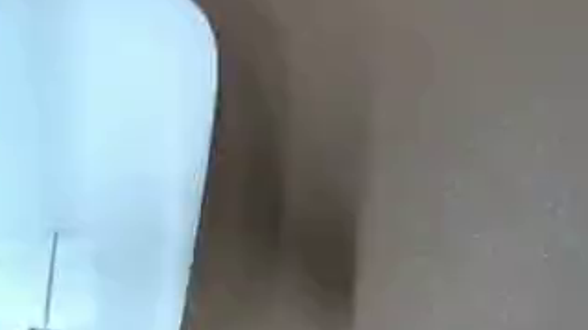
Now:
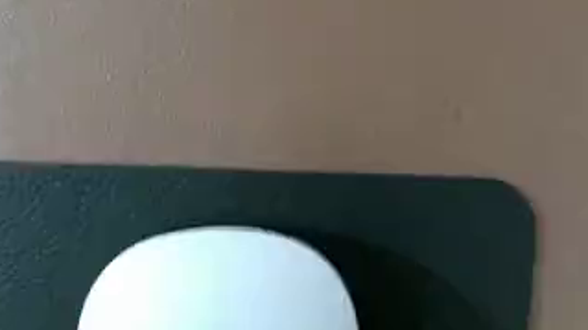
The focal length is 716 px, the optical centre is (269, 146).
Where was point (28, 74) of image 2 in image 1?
out of view
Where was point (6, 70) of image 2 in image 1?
out of view
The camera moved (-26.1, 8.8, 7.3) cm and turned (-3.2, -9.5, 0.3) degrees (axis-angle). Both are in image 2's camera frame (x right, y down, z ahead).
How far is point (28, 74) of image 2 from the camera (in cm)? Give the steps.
In image 1: out of view, so can't triangulate
Estimated depth ≈ 15.1 cm
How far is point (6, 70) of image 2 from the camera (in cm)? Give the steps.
In image 1: out of view, so can't triangulate
Estimated depth ≈ 15.2 cm
